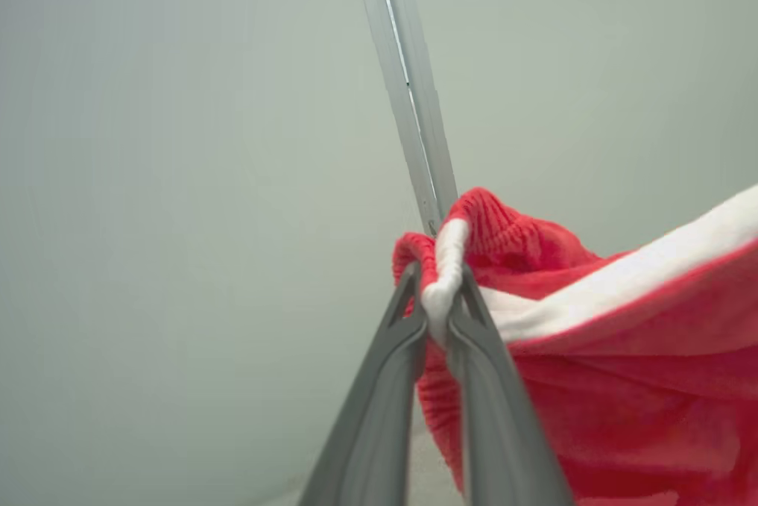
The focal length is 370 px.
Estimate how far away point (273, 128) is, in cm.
51.9
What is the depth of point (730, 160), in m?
0.806
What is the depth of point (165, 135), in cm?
48.1
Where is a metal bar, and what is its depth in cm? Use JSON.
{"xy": [427, 120], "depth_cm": 58.6}
